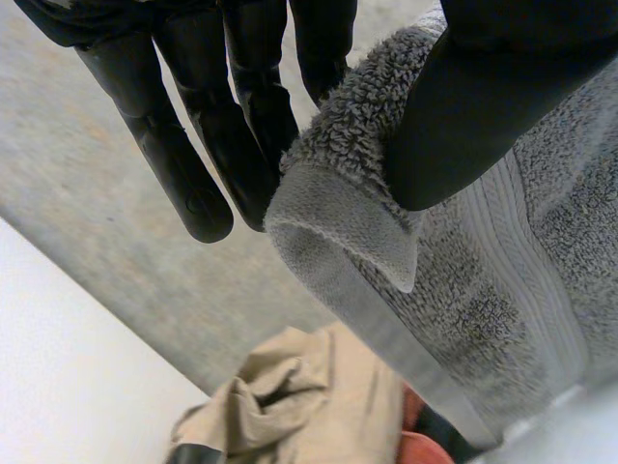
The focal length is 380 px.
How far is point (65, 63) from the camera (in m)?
0.65
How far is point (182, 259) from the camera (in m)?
0.71
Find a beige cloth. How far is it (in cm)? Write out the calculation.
Pixel: (312, 396)
Edge pixels: (216, 393), (402, 393)
Size in pixels = 402 - 216 = 186 px
Real size ≈ 21.1 cm
Depth = focal length * real size / size in pixels = 380 * 21.1 / 186 = 43.1 cm
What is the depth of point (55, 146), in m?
0.66
